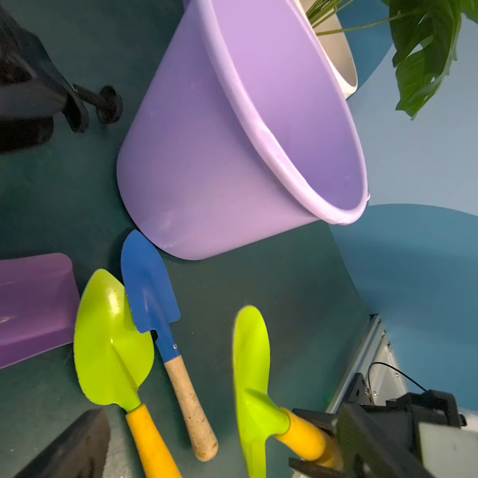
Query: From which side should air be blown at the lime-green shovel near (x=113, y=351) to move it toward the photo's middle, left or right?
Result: Left.
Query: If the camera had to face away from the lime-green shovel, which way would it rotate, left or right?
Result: Right.
